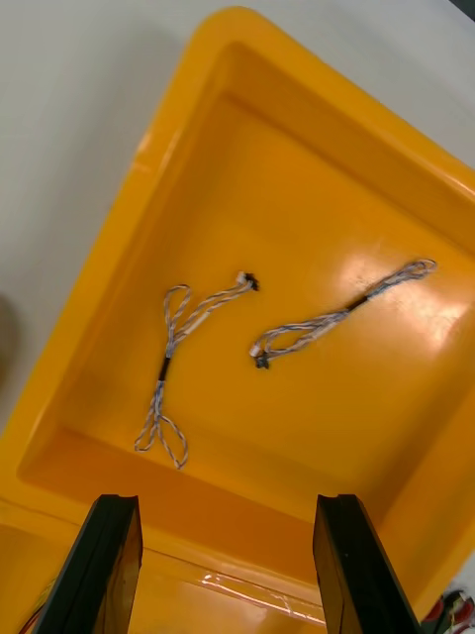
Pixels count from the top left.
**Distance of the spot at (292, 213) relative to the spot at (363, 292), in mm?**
~84 mm

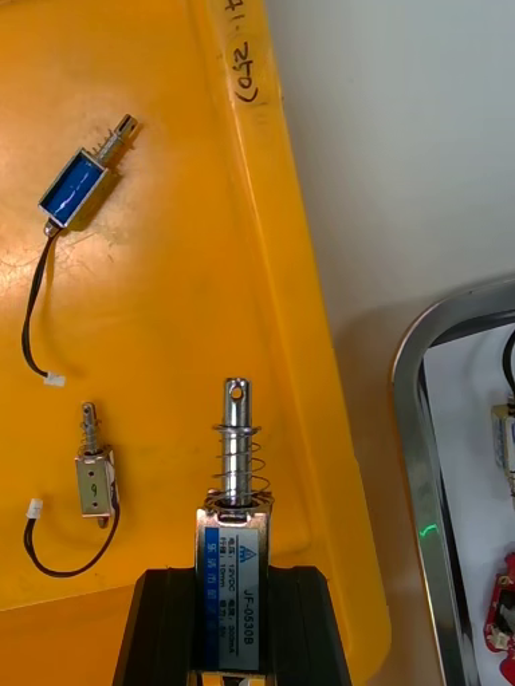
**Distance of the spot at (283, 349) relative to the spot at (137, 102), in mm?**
~124 mm

